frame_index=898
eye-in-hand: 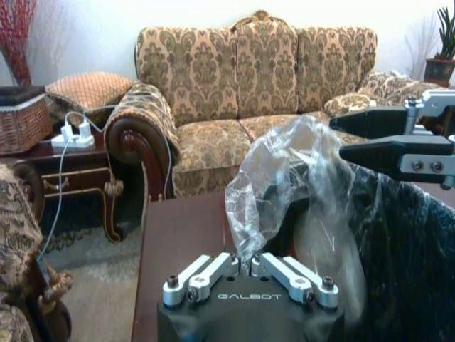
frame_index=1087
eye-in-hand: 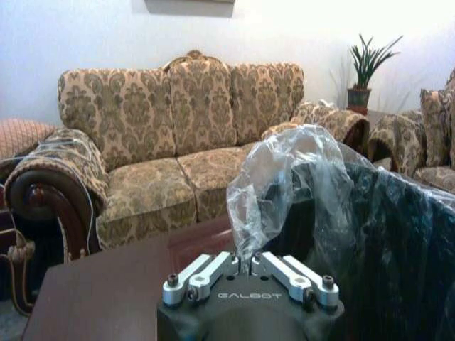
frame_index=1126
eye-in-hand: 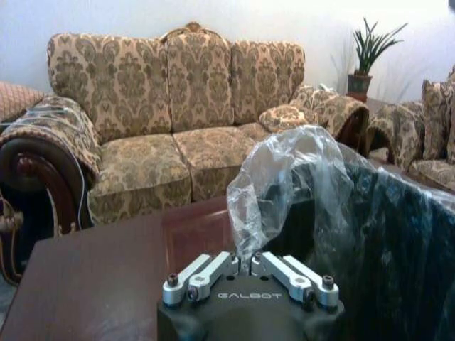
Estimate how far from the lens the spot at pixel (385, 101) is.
3.1 m
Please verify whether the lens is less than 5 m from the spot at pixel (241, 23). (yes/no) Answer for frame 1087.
Yes
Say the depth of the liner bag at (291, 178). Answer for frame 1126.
0.2 m
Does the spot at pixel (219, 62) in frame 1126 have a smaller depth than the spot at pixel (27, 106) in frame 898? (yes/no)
No
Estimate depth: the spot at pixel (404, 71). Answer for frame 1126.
3.0 m
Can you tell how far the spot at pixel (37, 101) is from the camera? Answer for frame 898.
1.3 m
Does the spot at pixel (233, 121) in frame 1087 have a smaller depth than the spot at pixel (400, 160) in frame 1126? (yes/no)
No
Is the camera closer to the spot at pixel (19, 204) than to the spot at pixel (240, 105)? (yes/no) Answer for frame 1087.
Yes
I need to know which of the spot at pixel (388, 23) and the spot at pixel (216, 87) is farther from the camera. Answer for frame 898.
The spot at pixel (388, 23)
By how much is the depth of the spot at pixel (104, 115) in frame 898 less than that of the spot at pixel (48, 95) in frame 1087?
0.3 m
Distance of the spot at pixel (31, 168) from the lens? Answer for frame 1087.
1.0 m
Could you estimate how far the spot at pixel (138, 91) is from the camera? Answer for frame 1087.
1.7 m
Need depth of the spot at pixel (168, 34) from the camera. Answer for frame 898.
1.6 m
